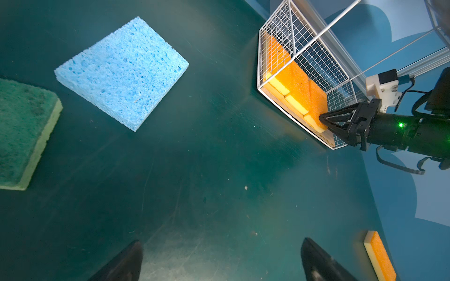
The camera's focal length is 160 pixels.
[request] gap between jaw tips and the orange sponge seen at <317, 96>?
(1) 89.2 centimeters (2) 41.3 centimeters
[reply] (2)
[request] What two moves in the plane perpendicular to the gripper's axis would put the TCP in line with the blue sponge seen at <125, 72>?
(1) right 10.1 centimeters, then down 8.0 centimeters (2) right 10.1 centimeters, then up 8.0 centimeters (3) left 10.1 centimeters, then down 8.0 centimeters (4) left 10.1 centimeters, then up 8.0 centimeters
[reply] (4)
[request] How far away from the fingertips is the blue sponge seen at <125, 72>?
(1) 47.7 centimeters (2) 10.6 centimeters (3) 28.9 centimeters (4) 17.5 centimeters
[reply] (4)
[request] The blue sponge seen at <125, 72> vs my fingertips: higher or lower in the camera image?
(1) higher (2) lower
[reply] (1)
